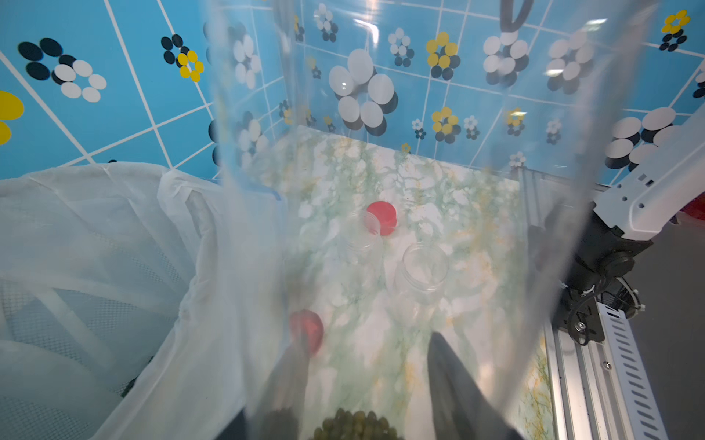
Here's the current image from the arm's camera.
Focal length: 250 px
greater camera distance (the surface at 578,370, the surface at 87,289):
surface at 578,370
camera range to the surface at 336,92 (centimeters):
65.5
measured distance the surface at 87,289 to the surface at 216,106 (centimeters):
42.6
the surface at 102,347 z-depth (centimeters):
28.0
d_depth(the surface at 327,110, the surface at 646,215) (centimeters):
38.2
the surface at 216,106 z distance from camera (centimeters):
55.5
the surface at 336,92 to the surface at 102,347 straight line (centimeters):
61.7
